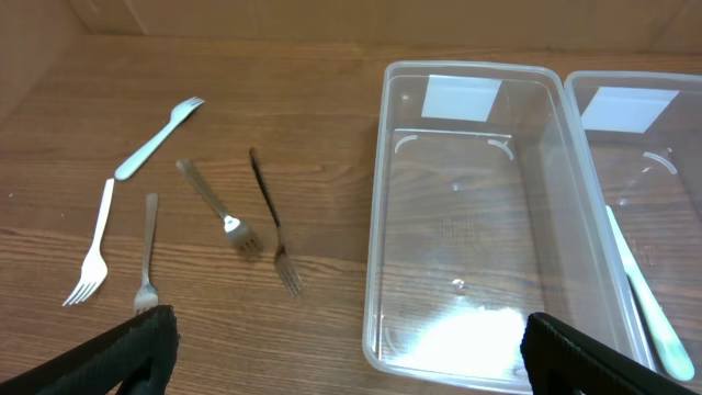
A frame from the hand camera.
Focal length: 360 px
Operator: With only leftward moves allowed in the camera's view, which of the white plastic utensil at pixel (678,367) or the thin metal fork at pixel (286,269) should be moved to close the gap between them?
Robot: the white plastic utensil
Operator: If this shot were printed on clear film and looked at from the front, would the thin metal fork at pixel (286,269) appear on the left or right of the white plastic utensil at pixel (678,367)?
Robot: left
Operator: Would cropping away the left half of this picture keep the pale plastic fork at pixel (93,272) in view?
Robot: no
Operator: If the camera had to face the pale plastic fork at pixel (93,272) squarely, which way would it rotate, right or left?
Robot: left
